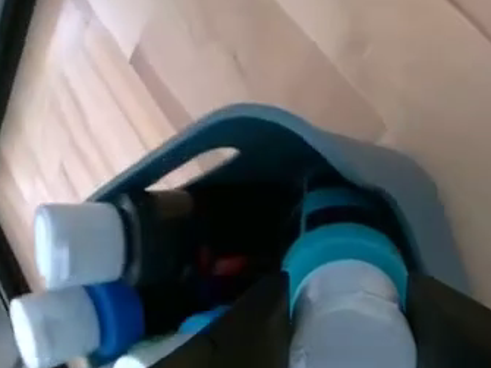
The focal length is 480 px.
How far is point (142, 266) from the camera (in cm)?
14.9
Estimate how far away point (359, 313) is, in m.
0.092
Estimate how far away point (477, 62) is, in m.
0.158
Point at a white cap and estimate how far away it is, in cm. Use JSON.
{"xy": [76, 227], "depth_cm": 14.2}
